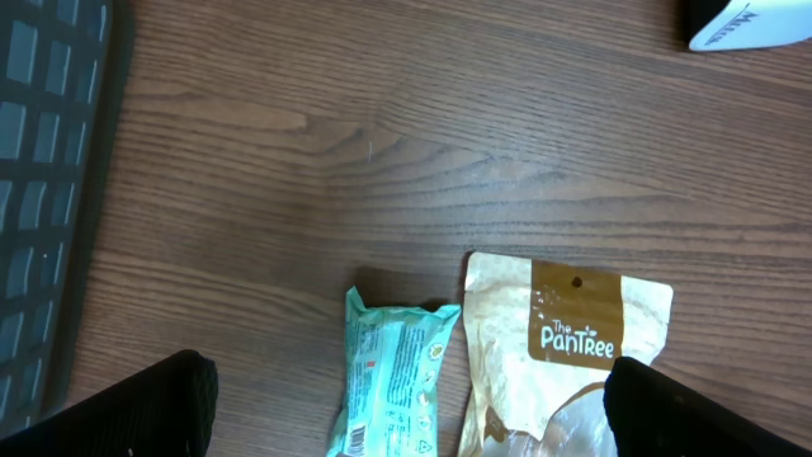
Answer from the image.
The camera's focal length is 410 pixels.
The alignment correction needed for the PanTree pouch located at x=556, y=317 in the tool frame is 0.100 m to the right and 0.102 m down.
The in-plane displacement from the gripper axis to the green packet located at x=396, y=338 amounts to 0.007 m to the left and 0.109 m down.
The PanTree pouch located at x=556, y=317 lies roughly 0.207 m from the fingertips.
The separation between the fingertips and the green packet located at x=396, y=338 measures 0.176 m.
